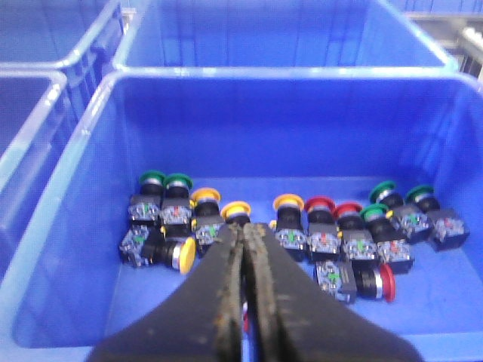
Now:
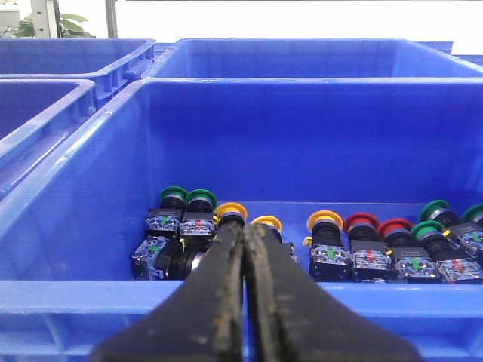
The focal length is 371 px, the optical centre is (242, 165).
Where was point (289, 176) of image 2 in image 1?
[258, 157]
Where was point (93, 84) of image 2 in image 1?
[65, 78]
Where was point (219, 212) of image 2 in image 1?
[195, 196]
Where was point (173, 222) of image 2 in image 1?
[153, 210]
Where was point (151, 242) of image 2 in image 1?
[135, 232]
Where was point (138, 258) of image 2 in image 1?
[125, 249]
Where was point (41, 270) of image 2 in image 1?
[52, 302]
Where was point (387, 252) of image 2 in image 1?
[338, 234]
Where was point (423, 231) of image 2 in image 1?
[370, 213]
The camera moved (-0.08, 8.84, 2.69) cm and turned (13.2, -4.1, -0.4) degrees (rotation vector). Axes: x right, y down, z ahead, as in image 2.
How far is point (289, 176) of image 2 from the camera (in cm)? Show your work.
Same point in image 1: (258, 157)
Lens distortion: small
With the camera's turn undone = (258, 157) rotated by (-13.2, 4.1, 0.4) degrees = (285, 244)
Parallax in y = 244 − 176 = 68 px
Pixels from centre = 244 − 165 = 79 px
Depth = (focal length × move down − pixels from centre × move ahead) ÷ parallax = (371 × 8.84 − 79 × 2.69) ÷ 68 = (3279.64 − 212.51) ÷ 68 = 3067.13 ÷ 68 = 45.1 cm
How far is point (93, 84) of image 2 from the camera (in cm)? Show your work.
Same point in image 1: (65, 78)
Lens distortion: small
With the camera's turn undone = (65, 78) rotated by (-13.2, 4.1, 0.4) degrees = (101, 165)
Parallax in y = 165 − 84 = 81 px
Pixels from centre = 165 − 165 = 0 px
Depth = (focal length × move down − pixels from centre × move ahead) ÷ parallax = (371 × 8.84 − 0 × 2.69) ÷ 81 = (3279.64 − 0) ÷ 81 = 3279.64 ÷ 81 = 40.5 cm
